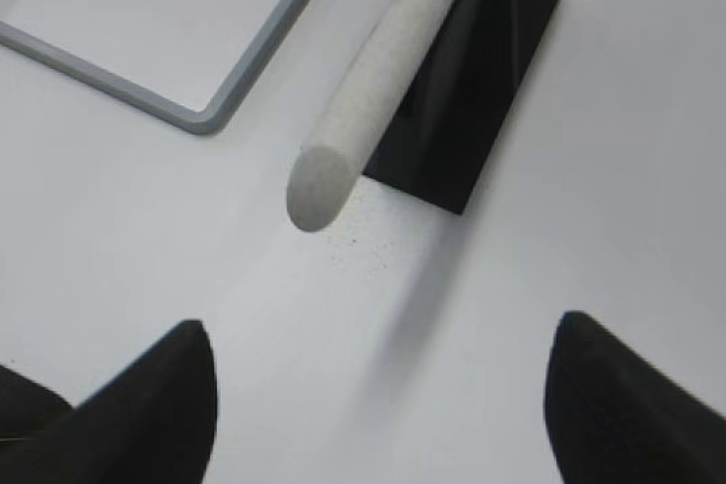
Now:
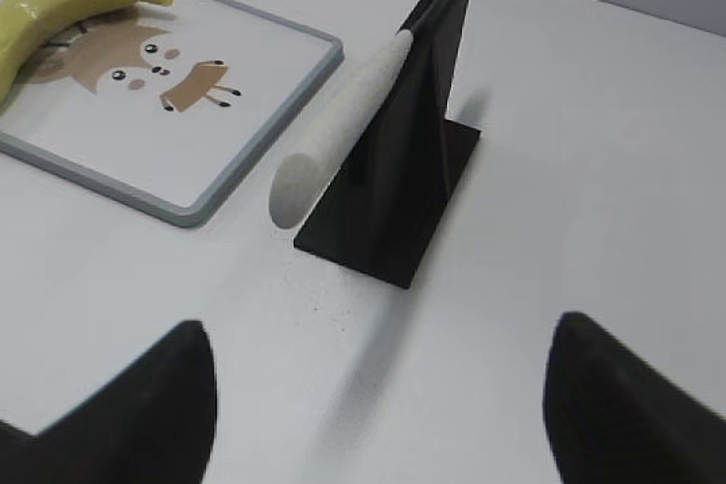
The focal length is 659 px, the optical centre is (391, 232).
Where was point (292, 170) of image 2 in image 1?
[315, 168]
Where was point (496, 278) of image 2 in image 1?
[566, 199]
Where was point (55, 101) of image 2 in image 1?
out of view
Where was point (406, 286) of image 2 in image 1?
[459, 211]
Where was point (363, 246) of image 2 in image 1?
[408, 168]
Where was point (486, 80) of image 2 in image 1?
out of view
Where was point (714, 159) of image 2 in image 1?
out of view
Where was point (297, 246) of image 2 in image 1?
hidden
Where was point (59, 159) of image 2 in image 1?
[46, 45]
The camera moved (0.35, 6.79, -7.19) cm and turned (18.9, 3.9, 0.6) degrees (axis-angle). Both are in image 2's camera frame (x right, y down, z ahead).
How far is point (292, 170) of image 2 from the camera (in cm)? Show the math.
In image 1: (315, 168)
Lens distortion: small
With the camera's turn undone = (315, 168) rotated by (-18.9, -3.9, -0.6) degrees = (267, 390)
Shift in y = 390 - 170 = 220 px
Pixels from centre = 390 - 232 = 158 px
Depth = (focal length * move down - pixels from centre * move ahead) / shift = (659 * 6.79 - 158 * (-7.19)) / 220 = (4474.61 - (-1136.02)) / 220 = 5610.63 / 220 = 25.5 cm
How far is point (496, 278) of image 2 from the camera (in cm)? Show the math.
In image 1: (566, 199)
Lens distortion: small
With the camera's turn undone = (566, 199) rotated by (-18.9, -3.9, -0.6) degrees = (525, 419)
Shift in y = 419 - 278 = 141 px
Pixels from centre = 419 - 232 = 187 px
Depth = (focal length * move down - pixels from centre * move ahead) / shift = (659 * 6.79 - 187 * (-7.19)) / 141 = (4474.61 - (-1344.53)) / 141 = 5819.14 / 141 = 41.3 cm
